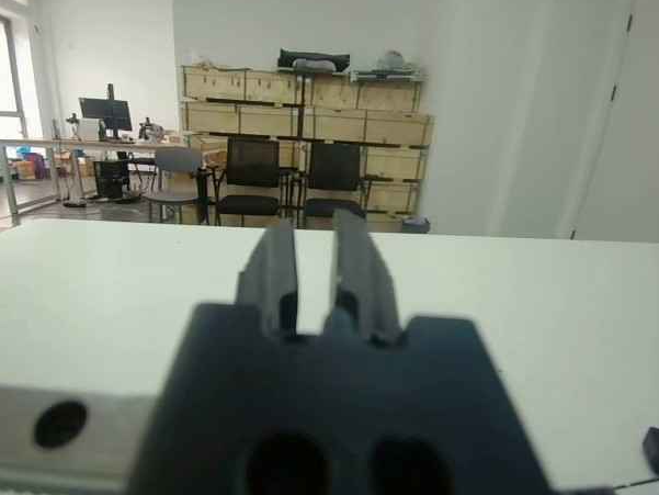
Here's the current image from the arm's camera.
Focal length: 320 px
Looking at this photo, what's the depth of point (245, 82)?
2.671 m
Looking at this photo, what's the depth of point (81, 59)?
3.361 m
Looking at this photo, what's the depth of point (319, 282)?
0.442 m
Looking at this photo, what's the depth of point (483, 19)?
2.592 m
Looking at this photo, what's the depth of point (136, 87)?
3.425 m
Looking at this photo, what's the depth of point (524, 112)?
2.745 m
